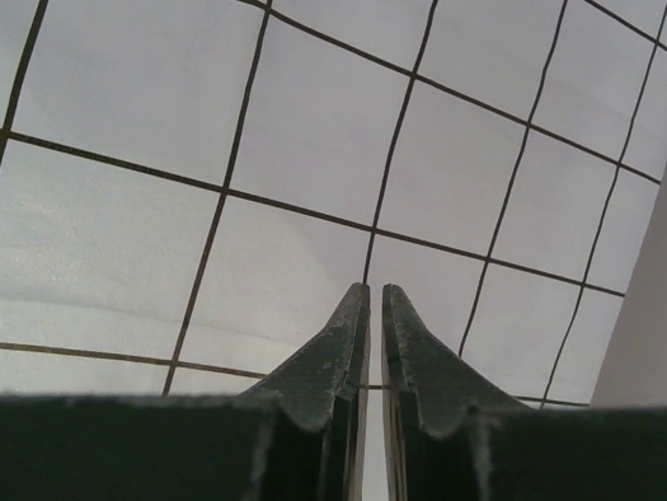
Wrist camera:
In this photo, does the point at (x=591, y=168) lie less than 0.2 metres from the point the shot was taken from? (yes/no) No.
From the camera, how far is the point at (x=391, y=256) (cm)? About 29.0 centimetres.
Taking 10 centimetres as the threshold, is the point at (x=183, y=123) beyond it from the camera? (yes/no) Yes.
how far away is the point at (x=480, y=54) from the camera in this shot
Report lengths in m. About 0.286 metres.
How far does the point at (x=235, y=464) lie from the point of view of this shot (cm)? About 3.1 centimetres.
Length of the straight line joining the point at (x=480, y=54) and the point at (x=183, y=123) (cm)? About 15.9 centimetres.
